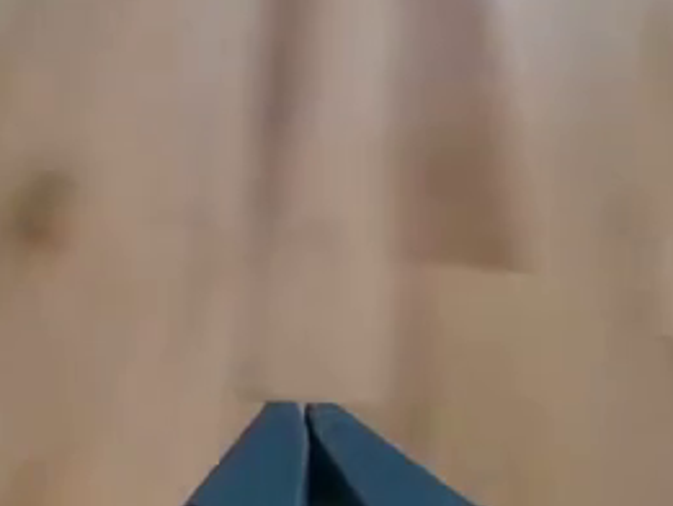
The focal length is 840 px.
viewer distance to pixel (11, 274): 238mm
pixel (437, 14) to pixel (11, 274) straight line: 185mm
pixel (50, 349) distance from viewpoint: 226mm
